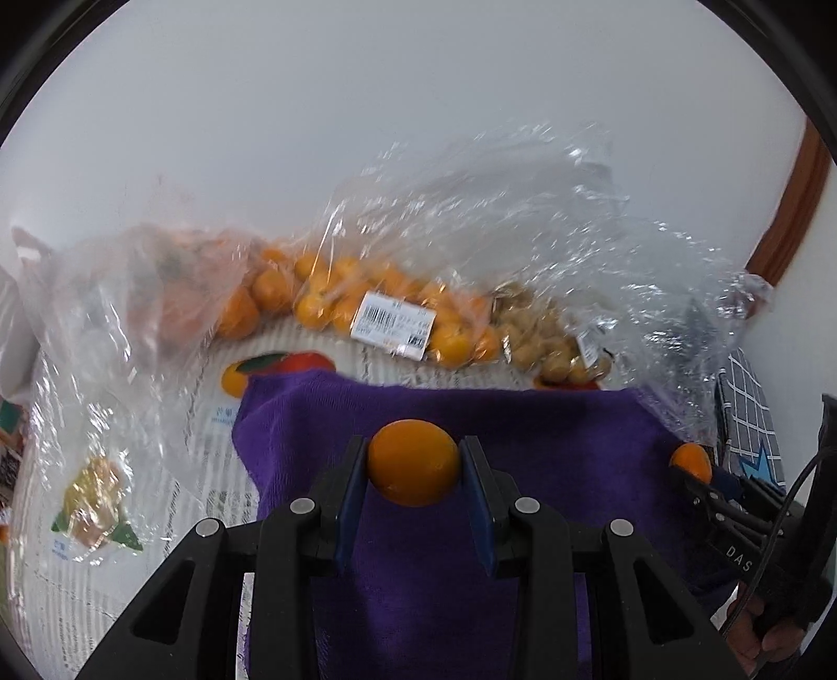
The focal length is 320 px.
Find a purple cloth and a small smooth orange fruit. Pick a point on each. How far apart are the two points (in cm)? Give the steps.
Purple cloth: at (417, 610), depth: about 12.9 cm
Small smooth orange fruit: at (414, 463), depth: about 9.9 cm
Gap in the image plane: about 9.4 cm
Depth gap = 12.9 - 9.9 = 3.0 cm
Total distance = sqrt(gap in the image plane^2 + depth gap^2) = sqrt(9.4^2 + 3.0^2) = 9.9 cm
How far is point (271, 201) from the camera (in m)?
0.244
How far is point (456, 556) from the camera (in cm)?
15.3
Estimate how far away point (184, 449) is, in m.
0.159
